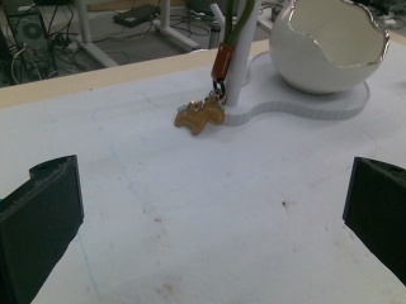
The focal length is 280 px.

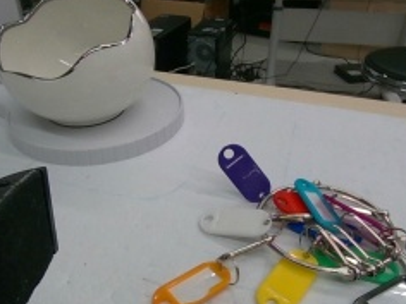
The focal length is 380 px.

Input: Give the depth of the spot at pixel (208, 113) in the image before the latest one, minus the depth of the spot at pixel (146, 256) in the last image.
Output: 8.4 cm
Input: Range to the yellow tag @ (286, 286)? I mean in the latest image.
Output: 20.5 cm
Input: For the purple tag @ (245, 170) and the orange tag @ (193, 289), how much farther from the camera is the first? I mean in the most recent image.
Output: 5.9 cm
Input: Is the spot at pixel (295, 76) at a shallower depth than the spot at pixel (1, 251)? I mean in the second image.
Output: No
